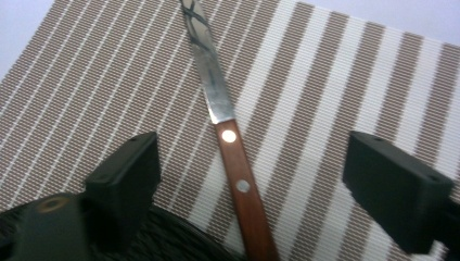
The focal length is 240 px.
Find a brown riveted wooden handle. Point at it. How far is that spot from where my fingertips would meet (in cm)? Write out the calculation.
Where the fingertips would meet: at (248, 148), depth ≈ 11.2 cm
Brown riveted wooden handle: at (257, 239), depth ≈ 11.7 cm
Forward = object depth - fingertip depth = 11.7 - 11.2 = 0.5 cm
Right of the fingertips ≈ 0.5 cm
Down from the fingertips ≈ 4.6 cm
Straight-line distance = √(forward² + right² + down²) = √(0.5² + 0.5² + 4.6²) = 4.7 cm
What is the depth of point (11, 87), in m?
0.155
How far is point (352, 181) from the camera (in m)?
0.089
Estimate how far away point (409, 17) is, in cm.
14.6
